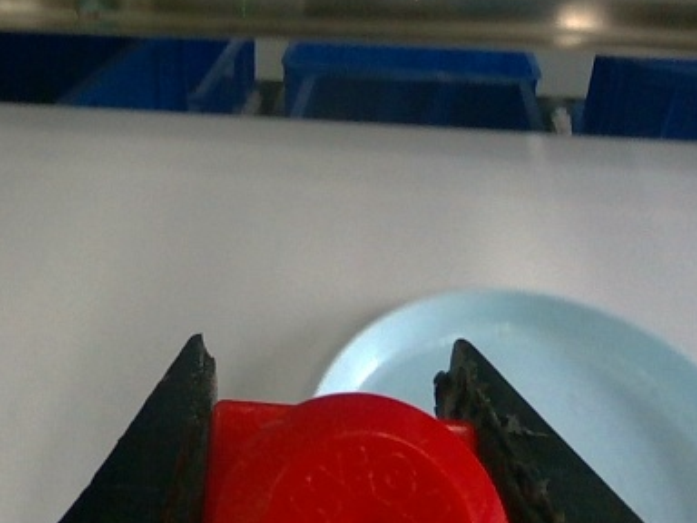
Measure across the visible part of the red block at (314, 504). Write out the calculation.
True span ~ 2.9 cm
Endpoints: (209, 504), (501, 504)
Span in pixels = 501 - 209 = 292 px
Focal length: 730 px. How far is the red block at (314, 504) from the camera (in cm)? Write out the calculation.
Depth = focal length * true span / span in pixels = 730 * 2.9 / 292 = 7.2 cm
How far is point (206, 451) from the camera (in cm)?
7.9
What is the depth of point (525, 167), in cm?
45.6
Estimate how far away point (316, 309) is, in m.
0.37
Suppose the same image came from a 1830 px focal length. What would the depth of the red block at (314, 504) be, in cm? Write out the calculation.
Depth = focal length * true span / span in pixels = 1830 * 2.9 / 292 = 18.2 cm
